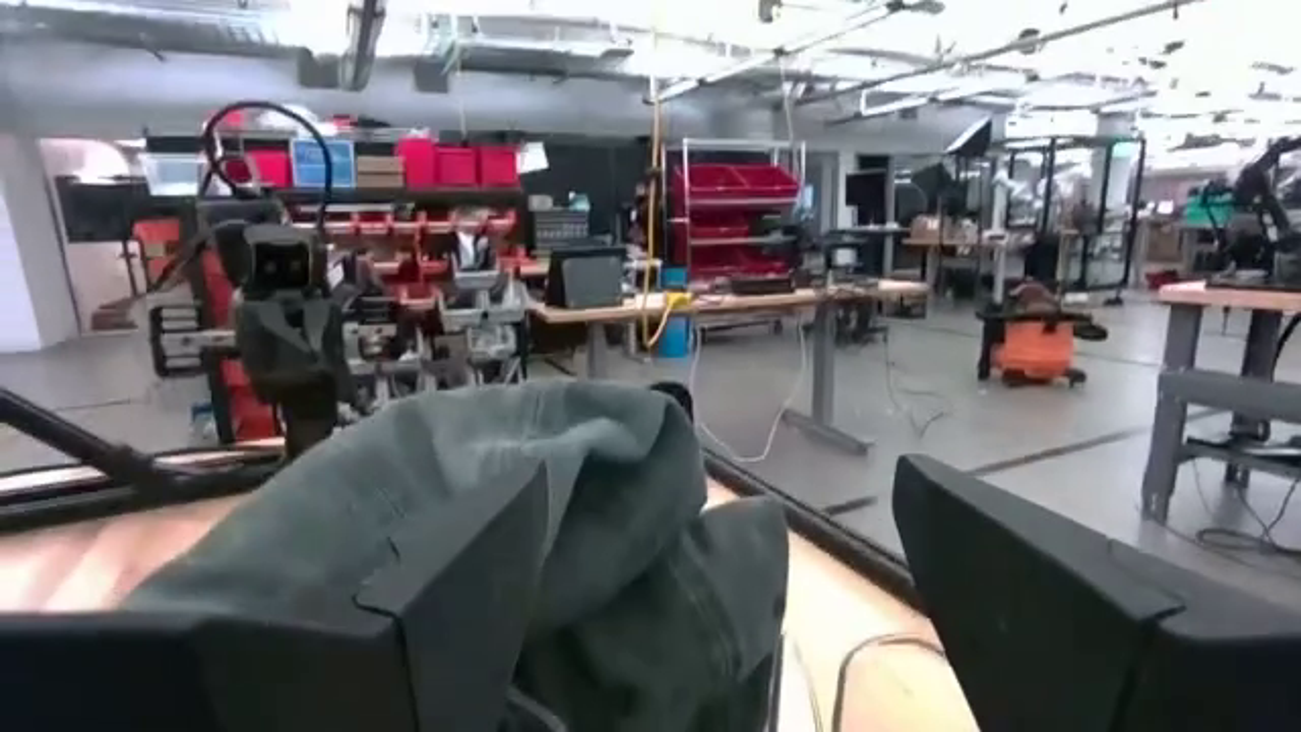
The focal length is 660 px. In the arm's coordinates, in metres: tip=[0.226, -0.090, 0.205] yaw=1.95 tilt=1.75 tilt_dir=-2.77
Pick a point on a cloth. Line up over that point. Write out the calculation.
Cloth: at (647, 649)
Going straight down, the gripper lands: below the picture
Gap right in the picture ≈ -0.015 m
Gap up in the picture ≈ 0.086 m
Picture right, in the arm's axes = (cos(yaw), sin(yaw)) = (cos(1.95), sin(1.95)) = (-0.370, 0.929)
Picture up, in the arm's axes = (-sin(yaw), cos(yaw)) = (-0.929, -0.370)
Move = gap right × picture right + gap up × picture up = -0.015 × (-0.370, 0.929) + 0.086 × (-0.929, -0.370) = (-0.074, -0.046) m
Target = tip + move = (0.226, -0.090) + (-0.074, -0.046) = (0.152, -0.136) m
Length of the move = √((-0.074)² + (-0.046)²) = 0.087 m
Lined up to begin with (within 0.02 m)? 0.087 ≥ 0.02, so no
